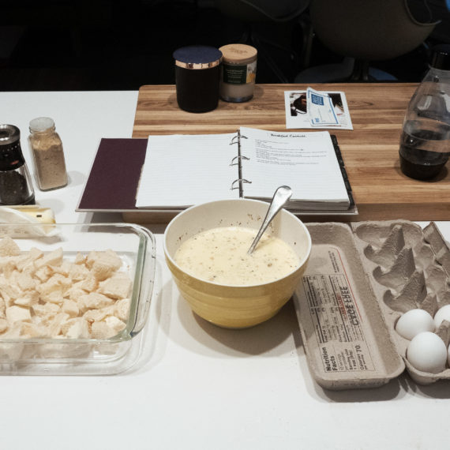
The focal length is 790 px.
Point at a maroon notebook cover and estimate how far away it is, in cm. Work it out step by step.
Location: (114, 175)
Endpoints: (96, 210), (133, 139)
Apparent span = √((133 − 96)² + (210 − 139)²) = 80 px
Real span ≈ 14.3 cm
Distance from the camera = focal length × real span / apparent span = 790 × 14.3 / 80 = 141.2 cm
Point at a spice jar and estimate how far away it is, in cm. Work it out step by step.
Location: (47, 154)
Endpoints: (39, 117), (54, 188)
Apparent span = √((54 − 39)² + (188 − 117)²) = 73 px
Real span ≈ 12.7 cm
Distance from the camera = focal length × real span / apparent span = 790 × 12.7 / 73 = 137.4 cm
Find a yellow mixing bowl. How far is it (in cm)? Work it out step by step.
Location: (229, 295)
Endpoints: (180, 213), (283, 305)
Apparent span = √((283 − 180)² + (305 − 213)²) = 138 px
Real span ≈ 19.5 cm
Distance from the camera = focal length × real span / apparent span = 790 × 19.5 / 138 = 111.6 cm
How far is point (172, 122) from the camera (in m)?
1.608
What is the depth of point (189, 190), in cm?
137.1
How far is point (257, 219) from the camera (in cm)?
122.1
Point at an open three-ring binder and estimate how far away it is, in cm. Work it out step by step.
Location: (245, 170)
Endpoints: (142, 170), (346, 173)
Apparent span = √((346 − 142)² + (173 − 170)²) = 204 px
Real span ≈ 36.6 cm
Distance from the camera = focal length × real span / apparent span = 790 × 36.6 / 204 = 141.7 cm
